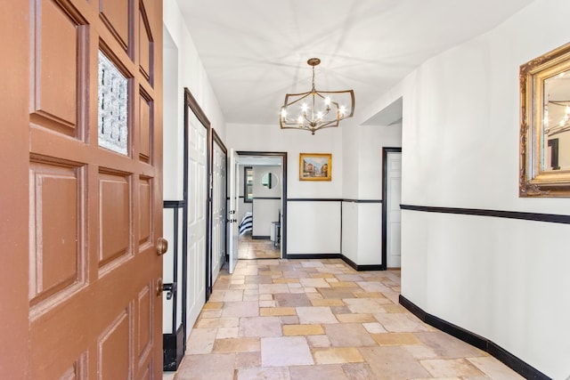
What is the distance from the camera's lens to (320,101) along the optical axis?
4.30 m

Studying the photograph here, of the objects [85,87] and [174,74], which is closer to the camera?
[85,87]

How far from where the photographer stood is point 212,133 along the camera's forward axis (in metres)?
3.71

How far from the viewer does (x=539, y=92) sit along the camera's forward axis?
1.98 metres

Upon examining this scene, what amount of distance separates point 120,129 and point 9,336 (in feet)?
1.88

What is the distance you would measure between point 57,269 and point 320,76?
3.22m

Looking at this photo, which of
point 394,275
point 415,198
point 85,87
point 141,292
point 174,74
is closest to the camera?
point 85,87

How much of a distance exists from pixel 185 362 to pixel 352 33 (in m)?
2.85

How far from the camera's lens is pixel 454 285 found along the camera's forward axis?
2.65m

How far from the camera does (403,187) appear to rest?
3.41 meters

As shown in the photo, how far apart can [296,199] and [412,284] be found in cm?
283

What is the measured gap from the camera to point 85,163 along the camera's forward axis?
651 mm

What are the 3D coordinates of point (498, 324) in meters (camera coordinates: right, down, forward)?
(1.64, 1.03, 2.30)

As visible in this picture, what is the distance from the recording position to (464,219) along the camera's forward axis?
2562mm

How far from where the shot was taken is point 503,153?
7.36 ft

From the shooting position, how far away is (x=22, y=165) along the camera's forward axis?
46 centimetres

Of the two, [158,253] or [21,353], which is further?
[158,253]

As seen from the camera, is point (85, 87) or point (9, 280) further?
point (85, 87)

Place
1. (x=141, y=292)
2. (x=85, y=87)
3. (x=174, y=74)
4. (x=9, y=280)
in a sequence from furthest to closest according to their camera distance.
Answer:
(x=174, y=74)
(x=141, y=292)
(x=85, y=87)
(x=9, y=280)

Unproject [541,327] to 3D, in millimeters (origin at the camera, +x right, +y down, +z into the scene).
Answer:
(1678, 896, 1963)

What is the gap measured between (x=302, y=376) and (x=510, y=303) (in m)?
1.61

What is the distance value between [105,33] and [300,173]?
495 cm

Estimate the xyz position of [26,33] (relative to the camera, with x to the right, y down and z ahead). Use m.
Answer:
(-0.41, -0.25, 0.48)
